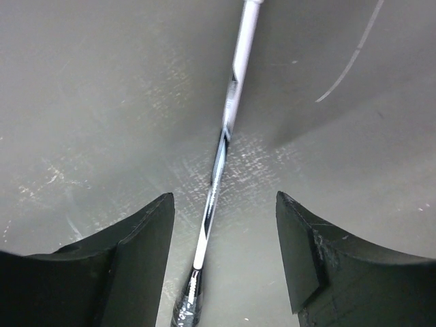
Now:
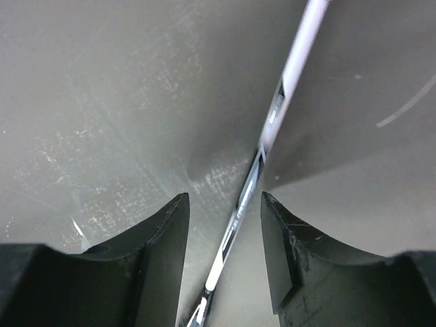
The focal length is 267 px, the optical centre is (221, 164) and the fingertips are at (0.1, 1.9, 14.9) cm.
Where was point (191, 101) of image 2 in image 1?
[164, 94]
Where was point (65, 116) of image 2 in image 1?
[56, 118]
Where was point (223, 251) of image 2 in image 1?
[205, 230]
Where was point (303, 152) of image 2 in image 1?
[261, 129]
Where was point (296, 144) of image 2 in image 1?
[255, 123]
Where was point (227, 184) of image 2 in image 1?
[202, 166]
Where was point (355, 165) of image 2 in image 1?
[306, 137]
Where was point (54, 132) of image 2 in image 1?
[46, 134]
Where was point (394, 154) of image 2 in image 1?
[335, 124]
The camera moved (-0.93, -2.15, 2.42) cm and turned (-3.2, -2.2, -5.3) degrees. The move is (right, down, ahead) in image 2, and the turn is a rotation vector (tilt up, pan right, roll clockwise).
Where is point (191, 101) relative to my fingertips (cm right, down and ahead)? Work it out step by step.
Match in image 1: (164, 94)
Lens distortion: small
Corrected for the turn = (164, 94) rotated by (3.2, 2.2, 5.3) degrees = (181, 74)
Disparity in y = 74 − 101 = -27 px
Pixels from centre = 74 − 164 = -90 px
Depth = (focal length × move down − pixels from centre × move ahead) / disparity = (267 × (-2.15) − (-90) × 2.42) / (-27) = (-574.05 − (-217.8)) / (-27) = -356.25 / (-27) = 13.2 cm
Right of the camera = (x − centre x) × depth / focal length = (191 − 221) × 13.2 / 267 = -1.5 cm
Down from the camera = (y − centre y) × depth / focal length = (101 − 164) × 13.2 / 267 = -3.1 cm
Offset = (right, down, depth) − fingertips = (-1.5, -3.1, 13.2) − (0.1, 1.9, 14.9) = (-1.6, -5.0, -1.7) cm
Would closing now pinch that exact spot? no
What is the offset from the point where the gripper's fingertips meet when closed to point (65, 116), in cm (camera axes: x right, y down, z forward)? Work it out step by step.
Match in image 1: (56, 118)
Lens distortion: small
Corrected for the turn = (56, 118) rotated by (3.2, 2.2, 5.3) degrees = (73, 89)
Disparity in y = 89 − 116 = -27 px
Pixels from centre = 89 − 164 = -75 px
Depth = (focal length × move down − pixels from centre × move ahead) / disparity = (267 × (-2.15) − (-75) × 2.42) / (-27) = (-574.05 − (-181.5)) / (-27) = -392.55 / (-27) = 14.5 cm
Right of the camera = (x − centre x) × depth / focal length = (65 − 221) × 14.5 / 267 = -8.5 cm
Down from the camera = (y − centre y) × depth / focal length = (116 − 164) × 14.5 / 267 = -2.6 cm
Offset = (right, down, depth) − fingertips = (-8.5, -2.6, 14.5) − (0.1, 1.9, 14.9) = (-8.6, -4.5, -0.4) cm
Would closing now pinch that exact spot? no
